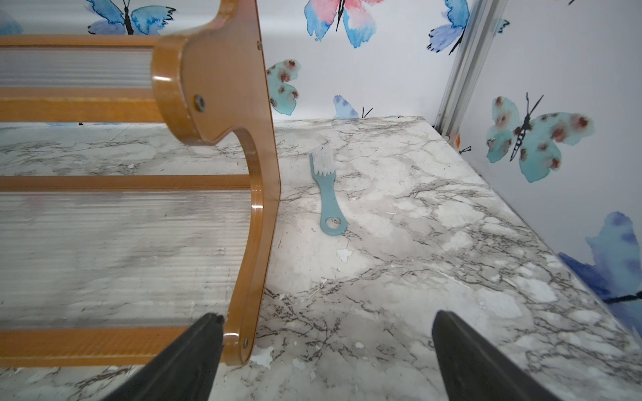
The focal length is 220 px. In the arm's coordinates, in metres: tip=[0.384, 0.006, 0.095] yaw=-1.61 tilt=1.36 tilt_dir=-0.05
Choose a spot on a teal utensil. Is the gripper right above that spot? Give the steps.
Teal utensil: pixel (322, 157)
Where the gripper would land: (320, 390)
Gap right in the picture ≈ -0.002 m
Gap up in the picture ≈ 0.256 m
Picture right, in the arm's axes = (cos(yaw), sin(yaw)) = (cos(-1.61), sin(-1.61)) = (-0.039, -0.999)
Picture up, in the arm's axes = (-sin(yaw), cos(yaw)) = (0.999, -0.039)
Move = gap right × picture right + gap up × picture up = -0.002 × (-0.039, -0.999) + 0.256 × (0.999, -0.039) = (0.256, -0.008) m
New position = tip + move = (0.384, 0.006) + (0.256, -0.008) = (0.640, -0.002) m
Length of the move = √(0.256² + (-0.008)²) = 0.256 m
Lined up (within 0.02 m)? 0.256 ≥ 0.02, so no
